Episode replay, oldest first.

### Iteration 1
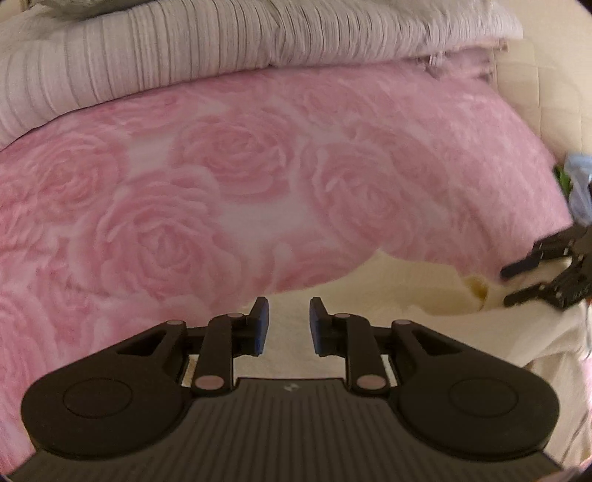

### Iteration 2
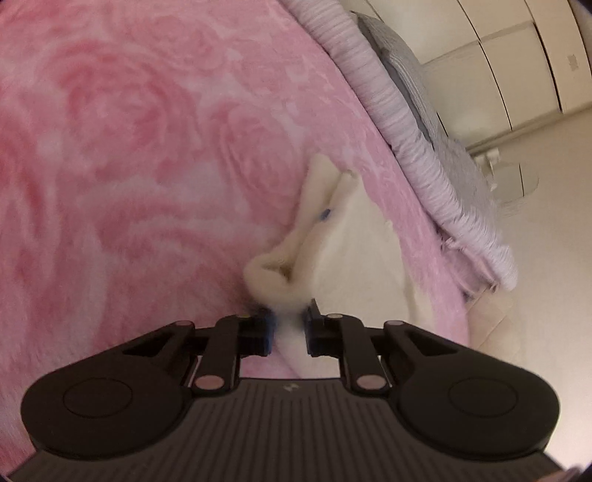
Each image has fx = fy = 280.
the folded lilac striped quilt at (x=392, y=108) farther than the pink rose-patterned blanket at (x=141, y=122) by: 48.8 centimeters
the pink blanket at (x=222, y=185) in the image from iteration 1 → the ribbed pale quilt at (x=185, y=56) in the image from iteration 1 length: 17.9 centimeters
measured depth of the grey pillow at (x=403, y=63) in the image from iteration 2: 60.2 centimeters
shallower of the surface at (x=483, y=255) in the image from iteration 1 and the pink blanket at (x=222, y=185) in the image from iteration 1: the pink blanket at (x=222, y=185) in the image from iteration 1
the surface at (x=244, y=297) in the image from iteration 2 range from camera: 15.6 centimeters
